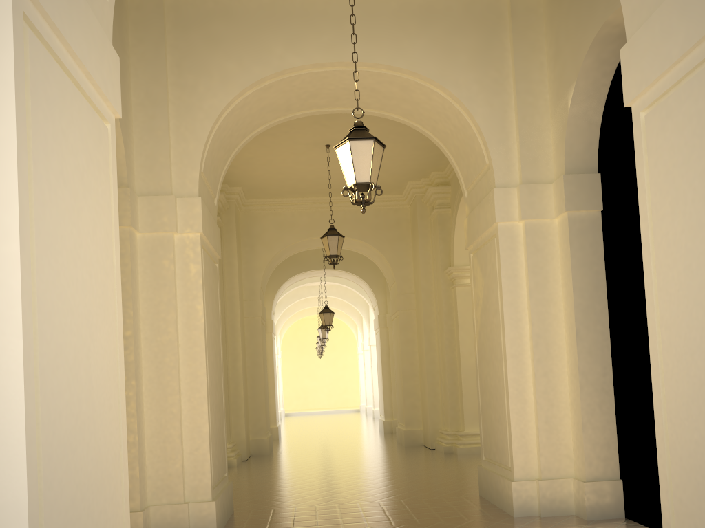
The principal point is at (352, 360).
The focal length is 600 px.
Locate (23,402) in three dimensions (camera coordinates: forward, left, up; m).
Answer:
(2.58, 1.41, -0.18)

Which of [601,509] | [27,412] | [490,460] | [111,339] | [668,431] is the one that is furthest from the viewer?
[490,460]

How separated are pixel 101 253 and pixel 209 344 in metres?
3.81

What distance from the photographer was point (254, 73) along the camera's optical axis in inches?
286

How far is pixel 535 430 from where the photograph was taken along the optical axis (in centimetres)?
731

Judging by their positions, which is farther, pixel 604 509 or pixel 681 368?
pixel 604 509

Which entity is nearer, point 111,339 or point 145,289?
point 111,339

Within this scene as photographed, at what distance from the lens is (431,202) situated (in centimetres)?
1455

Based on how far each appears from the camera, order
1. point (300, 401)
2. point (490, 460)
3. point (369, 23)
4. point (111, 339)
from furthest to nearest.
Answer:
point (300, 401) > point (490, 460) > point (369, 23) > point (111, 339)

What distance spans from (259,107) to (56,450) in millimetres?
6301

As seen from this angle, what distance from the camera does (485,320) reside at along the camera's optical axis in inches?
319

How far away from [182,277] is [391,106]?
3844mm

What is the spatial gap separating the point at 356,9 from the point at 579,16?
2.63m

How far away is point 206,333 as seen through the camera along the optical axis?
724 cm

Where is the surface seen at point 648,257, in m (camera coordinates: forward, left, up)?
(4.19, -2.05, 0.71)

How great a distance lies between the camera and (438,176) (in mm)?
14253

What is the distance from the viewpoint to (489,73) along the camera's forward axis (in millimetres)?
7466

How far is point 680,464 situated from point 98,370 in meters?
3.69

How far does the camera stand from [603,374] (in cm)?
698

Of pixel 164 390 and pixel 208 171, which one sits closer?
pixel 164 390

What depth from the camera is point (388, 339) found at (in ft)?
66.7

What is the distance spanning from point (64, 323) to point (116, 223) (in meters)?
1.18

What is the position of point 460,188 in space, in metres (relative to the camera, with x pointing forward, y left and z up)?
(12.98, -2.32, 3.69)
